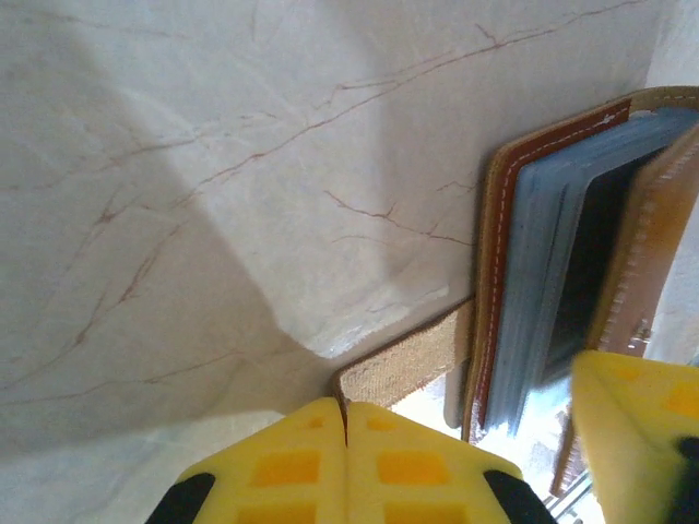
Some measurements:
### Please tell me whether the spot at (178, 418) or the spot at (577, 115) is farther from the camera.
The spot at (577, 115) is the farther one.

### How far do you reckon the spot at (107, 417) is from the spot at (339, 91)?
approx 2.5 inches

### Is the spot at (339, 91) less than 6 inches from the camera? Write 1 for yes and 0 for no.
1

